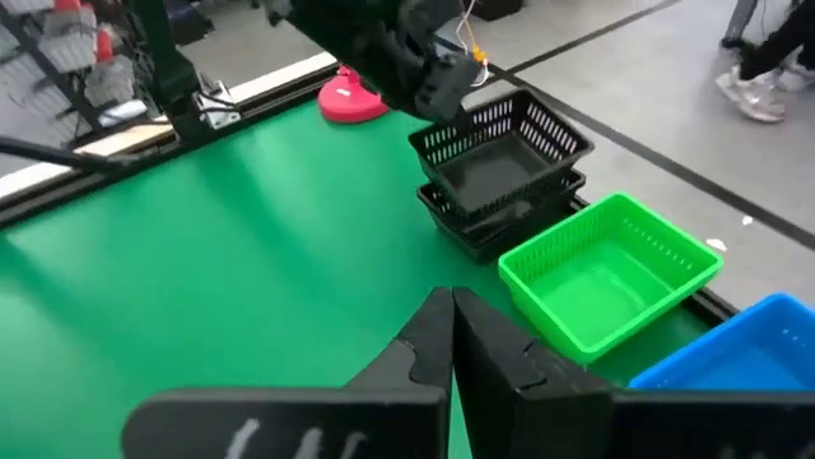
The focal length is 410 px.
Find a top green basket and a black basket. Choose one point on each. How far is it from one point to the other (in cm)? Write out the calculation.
Top green basket: at (609, 268), depth ≈ 41.5 cm
Black basket: at (499, 157), depth ≈ 47.3 cm
Difference across the image ≈ 15.7 cm
Depth difference = 47.3 - 41.5 = 5.8 cm
Straight-line distance = sqrt(difference across the image^2 + depth difference^2) = sqrt(15.7^2 + 5.8^2) = 16.7 cm
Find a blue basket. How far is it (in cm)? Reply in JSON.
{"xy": [754, 355], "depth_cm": 34.7}
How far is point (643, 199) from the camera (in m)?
1.60
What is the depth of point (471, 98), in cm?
223.9
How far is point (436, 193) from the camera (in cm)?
46.7
